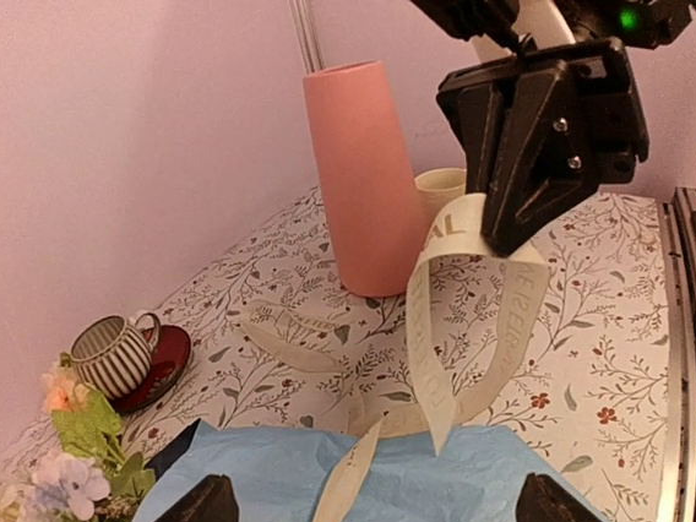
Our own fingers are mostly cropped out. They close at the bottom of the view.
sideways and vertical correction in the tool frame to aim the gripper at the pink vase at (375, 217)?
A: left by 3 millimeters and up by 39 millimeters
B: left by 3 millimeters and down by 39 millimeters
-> B
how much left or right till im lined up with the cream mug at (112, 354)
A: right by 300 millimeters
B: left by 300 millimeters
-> B
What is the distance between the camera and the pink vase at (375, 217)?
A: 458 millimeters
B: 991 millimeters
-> A
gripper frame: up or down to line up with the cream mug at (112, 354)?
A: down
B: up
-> A
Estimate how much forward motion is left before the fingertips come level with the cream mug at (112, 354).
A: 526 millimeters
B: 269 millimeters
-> B
